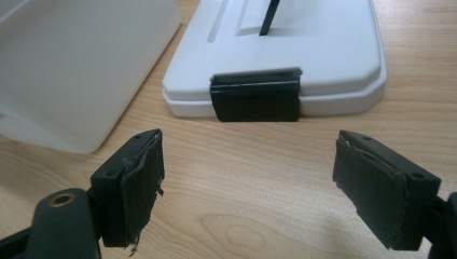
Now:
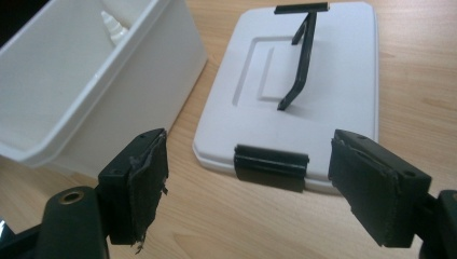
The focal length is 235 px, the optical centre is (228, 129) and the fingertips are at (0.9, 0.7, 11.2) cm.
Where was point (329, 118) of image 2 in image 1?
[320, 31]
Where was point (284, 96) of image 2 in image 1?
[263, 20]
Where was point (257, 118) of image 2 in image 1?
[236, 48]
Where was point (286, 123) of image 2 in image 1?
[270, 45]
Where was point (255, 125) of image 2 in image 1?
[235, 54]
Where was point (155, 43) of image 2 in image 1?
out of view
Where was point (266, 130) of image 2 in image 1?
[248, 56]
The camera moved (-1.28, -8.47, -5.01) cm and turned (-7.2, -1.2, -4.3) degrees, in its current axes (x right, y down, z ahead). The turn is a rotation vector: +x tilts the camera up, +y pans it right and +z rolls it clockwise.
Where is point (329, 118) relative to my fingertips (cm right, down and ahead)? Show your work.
In image 1: (320, 31)
Lens distortion: small
Corrected for the turn = (320, 31) rotated by (7.2, 1.2, 4.3) degrees = (340, 1)
Disparity in y = 1 − 118 = -117 px
Pixels from centre = 1 − 129 = -128 px
Depth = (focal length × move down − pixels from centre × move ahead) / disparity = (235 × (-8.47) − (-128) × (-5.01)) / (-117) = (-1990.45 − 641.28) / (-117) = -2631.73 / (-117) = 22.5 cm
Right of the camera = (x − centre x) × depth / focal length = (329 − 228) × 22.5 / 235 = 9.7 cm
Down from the camera = (y − centre y) × depth / focal length = (118 − 129) × 22.5 / 235 = -1.1 cm
Offset = (right, down, depth) − fingertips = (9.7, -1.1, 22.5) − (0.9, 0.7, 11.2) = (8.8, -1.8, 11.3) cm
Between the fingers? no
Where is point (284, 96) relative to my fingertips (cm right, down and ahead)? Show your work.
In image 1: (263, 20)
Lens distortion: small
Corrected for the turn = (263, 20) rotated by (7.2, 1.2, 4.3) degrees = (281, -15)
Disparity in y = -15 − 96 = -111 px
Pixels from centre = -15 − 129 = -144 px
Depth = (focal length × move down − pixels from centre × move ahead) / disparity = (235 × (-8.47) − (-144) × (-5.01)) / (-111) = (-1990.45 − 721.44) / (-111) = -2711.89 / (-111) = 24.4 cm
Right of the camera = (x − centre x) × depth / focal length = (284 − 228) × 24.4 / 235 = 5.8 cm
Down from the camera = (y − centre y) × depth / focal length = (96 − 129) × 24.4 / 235 = -3.4 cm
Offset = (right, down, depth) − fingertips = (5.8, -3.4, 24.4) − (0.9, 0.7, 11.2) = (4.9, -4.1, 13.2) cm
Between the fingers? no
